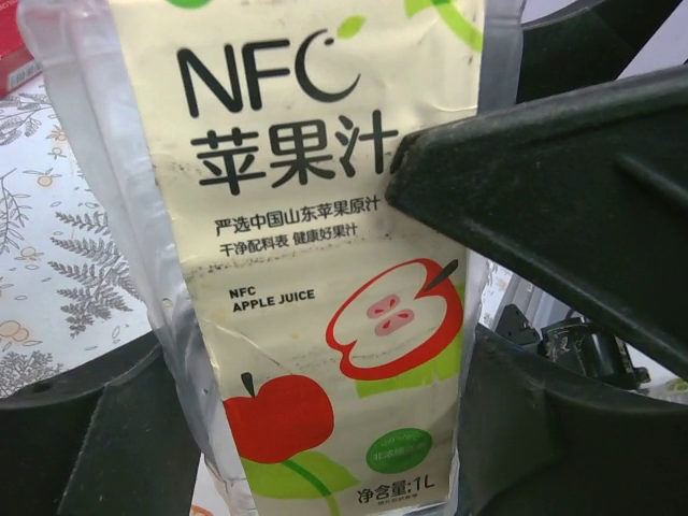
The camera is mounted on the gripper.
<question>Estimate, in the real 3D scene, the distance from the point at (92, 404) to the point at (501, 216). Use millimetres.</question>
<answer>73 mm</answer>
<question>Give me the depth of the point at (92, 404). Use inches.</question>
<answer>2.7 in</answer>
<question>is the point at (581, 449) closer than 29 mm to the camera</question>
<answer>no</answer>
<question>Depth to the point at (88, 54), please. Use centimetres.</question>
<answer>6.8 cm</answer>
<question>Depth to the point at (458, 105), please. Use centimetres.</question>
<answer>7.4 cm</answer>
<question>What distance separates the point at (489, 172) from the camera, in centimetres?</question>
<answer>6.5 cm</answer>
